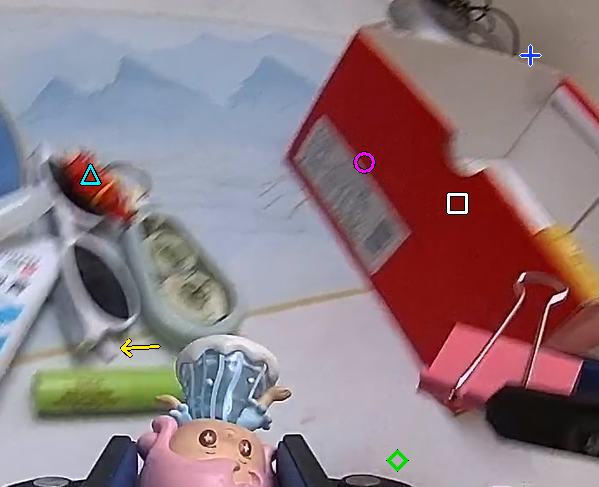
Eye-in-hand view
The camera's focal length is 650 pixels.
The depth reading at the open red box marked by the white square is 0.34 m.
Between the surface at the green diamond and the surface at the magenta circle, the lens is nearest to the surface at the green diamond.
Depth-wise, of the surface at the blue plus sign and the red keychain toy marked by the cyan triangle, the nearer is the red keychain toy marked by the cyan triangle.
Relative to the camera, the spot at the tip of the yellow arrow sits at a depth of 0.29 m.
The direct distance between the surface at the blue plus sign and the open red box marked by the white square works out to 0.71 m.
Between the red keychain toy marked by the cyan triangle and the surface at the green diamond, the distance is 0.22 m.
